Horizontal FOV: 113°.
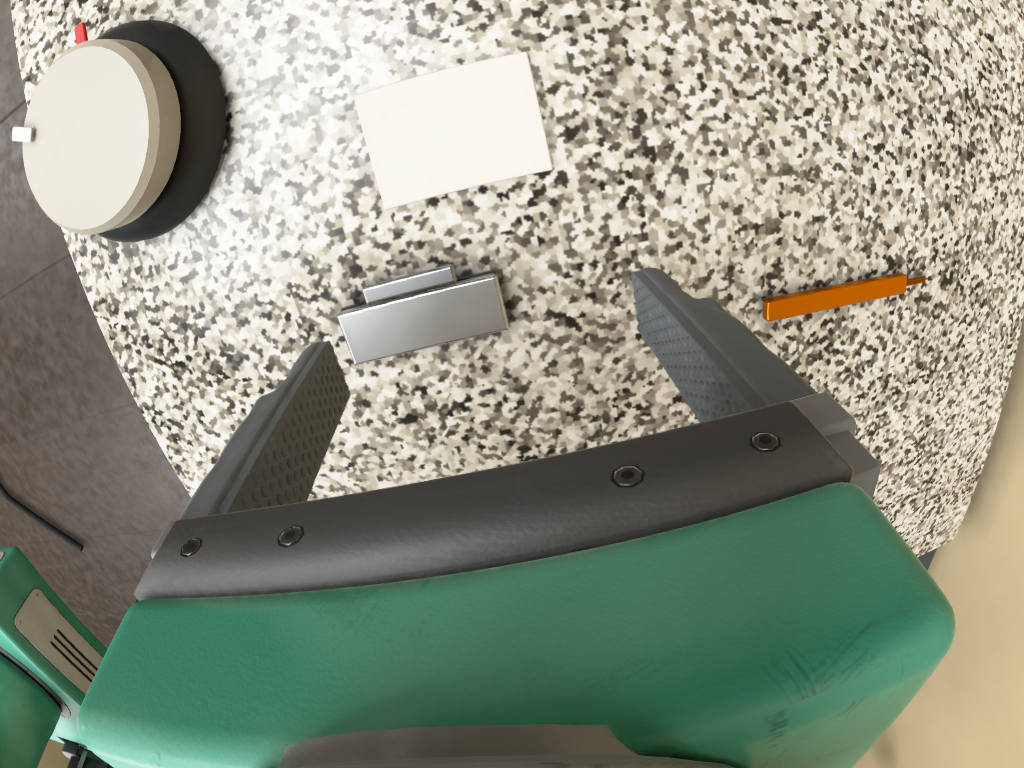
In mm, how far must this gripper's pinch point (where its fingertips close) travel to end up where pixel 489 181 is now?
109

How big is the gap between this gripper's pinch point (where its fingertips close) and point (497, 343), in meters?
0.113

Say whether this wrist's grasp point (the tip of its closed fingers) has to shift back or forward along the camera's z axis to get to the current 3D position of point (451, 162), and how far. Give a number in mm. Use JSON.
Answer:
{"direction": "forward", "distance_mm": 62}

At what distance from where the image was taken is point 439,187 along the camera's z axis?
252mm

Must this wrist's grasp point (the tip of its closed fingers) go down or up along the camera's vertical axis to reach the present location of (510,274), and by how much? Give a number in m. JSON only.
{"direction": "up", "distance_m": 0.042}

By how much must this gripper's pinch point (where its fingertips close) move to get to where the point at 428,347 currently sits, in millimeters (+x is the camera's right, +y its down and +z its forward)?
(-36, -2, 98)

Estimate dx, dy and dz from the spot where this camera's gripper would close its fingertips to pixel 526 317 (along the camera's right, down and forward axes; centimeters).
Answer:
(1.8, -2.0, 10.7)

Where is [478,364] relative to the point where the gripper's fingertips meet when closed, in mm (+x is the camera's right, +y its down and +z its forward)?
(-10, 6, 119)

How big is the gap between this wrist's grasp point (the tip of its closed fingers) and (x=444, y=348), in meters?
0.117

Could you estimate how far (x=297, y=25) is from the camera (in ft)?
0.678

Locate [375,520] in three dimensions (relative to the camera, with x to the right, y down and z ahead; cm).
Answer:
(-2.0, 2.0, 7.2)

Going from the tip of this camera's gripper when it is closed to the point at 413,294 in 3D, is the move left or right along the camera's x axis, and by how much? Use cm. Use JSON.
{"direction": "left", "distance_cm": 4.2}

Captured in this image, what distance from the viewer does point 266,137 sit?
0.234m

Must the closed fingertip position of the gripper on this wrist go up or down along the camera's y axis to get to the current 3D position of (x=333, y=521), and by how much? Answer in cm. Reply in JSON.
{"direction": "down", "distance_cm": 3.8}

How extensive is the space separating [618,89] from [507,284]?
122mm

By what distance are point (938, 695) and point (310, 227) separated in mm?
935

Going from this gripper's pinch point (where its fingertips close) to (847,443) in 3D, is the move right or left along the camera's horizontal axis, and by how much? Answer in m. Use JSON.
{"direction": "right", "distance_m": 0.069}

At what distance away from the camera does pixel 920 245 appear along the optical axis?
276 millimetres

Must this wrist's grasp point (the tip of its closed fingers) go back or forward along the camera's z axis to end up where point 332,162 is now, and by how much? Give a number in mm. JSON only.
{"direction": "forward", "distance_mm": 59}

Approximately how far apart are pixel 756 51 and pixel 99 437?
186.4 centimetres
